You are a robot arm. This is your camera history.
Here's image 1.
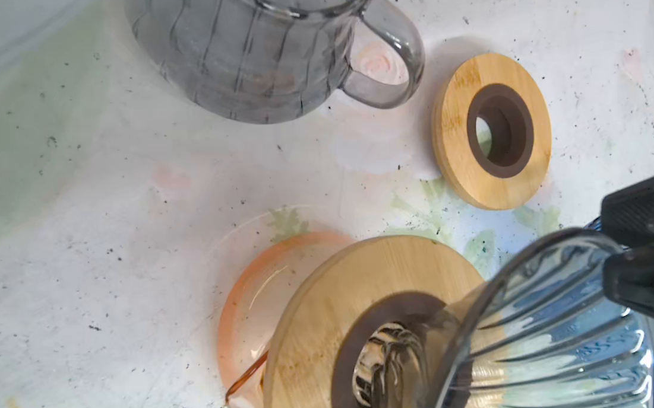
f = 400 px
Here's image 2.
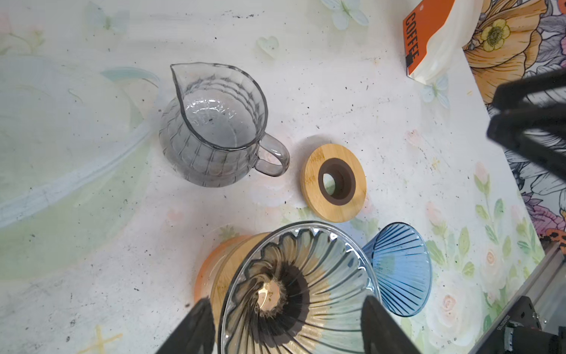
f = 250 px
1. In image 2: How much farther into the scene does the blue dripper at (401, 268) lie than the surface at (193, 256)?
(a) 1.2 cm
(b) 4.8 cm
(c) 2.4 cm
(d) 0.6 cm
(b)
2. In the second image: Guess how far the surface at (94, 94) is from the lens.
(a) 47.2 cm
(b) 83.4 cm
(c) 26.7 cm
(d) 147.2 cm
(c)
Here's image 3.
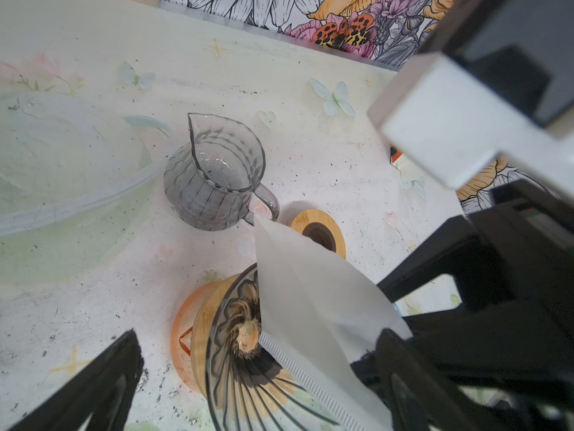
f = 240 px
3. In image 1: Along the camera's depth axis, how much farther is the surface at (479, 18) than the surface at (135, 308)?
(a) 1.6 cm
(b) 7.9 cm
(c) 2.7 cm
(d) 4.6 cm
(b)
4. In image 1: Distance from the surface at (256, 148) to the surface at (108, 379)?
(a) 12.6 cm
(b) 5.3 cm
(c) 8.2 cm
(a)
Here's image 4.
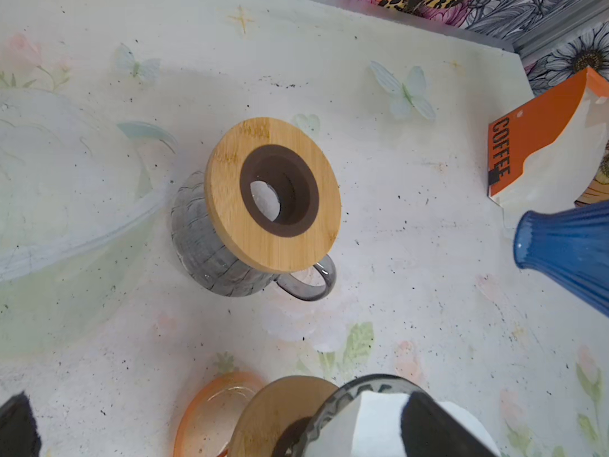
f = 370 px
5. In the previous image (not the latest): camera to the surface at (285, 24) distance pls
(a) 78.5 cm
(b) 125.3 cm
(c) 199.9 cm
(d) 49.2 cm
(d)
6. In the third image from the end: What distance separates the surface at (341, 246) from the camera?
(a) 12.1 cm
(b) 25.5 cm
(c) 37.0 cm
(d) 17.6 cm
(d)
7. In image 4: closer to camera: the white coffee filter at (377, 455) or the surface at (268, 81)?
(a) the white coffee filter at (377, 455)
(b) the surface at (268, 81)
(a)
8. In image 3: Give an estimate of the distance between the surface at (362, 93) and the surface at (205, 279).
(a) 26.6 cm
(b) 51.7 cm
(b)
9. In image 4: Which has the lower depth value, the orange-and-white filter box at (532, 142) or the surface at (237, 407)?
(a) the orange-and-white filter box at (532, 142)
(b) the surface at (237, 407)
(b)
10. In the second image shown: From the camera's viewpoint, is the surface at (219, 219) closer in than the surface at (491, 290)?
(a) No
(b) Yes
(b)
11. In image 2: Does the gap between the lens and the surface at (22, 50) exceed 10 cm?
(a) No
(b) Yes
(b)
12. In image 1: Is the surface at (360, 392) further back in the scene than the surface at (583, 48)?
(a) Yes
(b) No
(b)
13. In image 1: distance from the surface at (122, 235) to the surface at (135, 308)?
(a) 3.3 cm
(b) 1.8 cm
(a)
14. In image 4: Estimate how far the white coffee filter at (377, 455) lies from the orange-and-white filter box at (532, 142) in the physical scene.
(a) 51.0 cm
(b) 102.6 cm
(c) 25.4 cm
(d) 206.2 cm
(a)
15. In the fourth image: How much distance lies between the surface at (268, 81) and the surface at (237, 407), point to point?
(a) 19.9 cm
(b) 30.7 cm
(b)
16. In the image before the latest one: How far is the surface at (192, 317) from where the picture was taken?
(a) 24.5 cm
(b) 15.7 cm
(a)
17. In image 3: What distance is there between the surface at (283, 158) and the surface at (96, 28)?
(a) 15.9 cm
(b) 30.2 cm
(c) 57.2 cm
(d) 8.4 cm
(b)
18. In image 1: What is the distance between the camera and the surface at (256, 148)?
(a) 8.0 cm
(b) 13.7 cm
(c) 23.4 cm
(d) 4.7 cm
(c)
